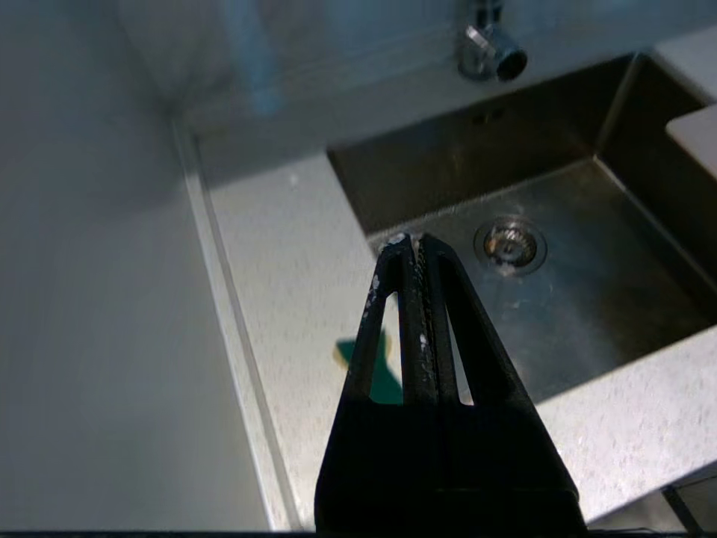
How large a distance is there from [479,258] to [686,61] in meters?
0.39

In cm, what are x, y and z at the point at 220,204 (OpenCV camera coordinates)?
(-16.6, -7.8, 59.3)

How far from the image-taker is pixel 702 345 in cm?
45.7

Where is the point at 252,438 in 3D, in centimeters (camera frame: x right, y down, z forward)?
(-8.9, 14.3, 41.0)

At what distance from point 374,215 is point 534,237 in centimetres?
26.8

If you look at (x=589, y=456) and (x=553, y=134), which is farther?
(x=553, y=134)

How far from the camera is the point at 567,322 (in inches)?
28.09

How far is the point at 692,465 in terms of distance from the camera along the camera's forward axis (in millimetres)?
396

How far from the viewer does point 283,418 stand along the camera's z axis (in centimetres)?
45.5

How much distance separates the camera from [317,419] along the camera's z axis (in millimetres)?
452

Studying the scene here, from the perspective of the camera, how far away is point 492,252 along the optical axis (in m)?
0.79

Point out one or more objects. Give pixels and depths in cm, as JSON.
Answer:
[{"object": "sink", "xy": [612, 111], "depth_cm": 76.5}]

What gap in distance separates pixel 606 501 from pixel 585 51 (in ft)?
1.93

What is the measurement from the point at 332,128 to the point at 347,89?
0.194ft

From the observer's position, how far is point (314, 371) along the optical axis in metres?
0.48

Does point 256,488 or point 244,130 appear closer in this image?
point 256,488

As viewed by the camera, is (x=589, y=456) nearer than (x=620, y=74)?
Yes

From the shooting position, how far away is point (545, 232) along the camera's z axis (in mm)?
800
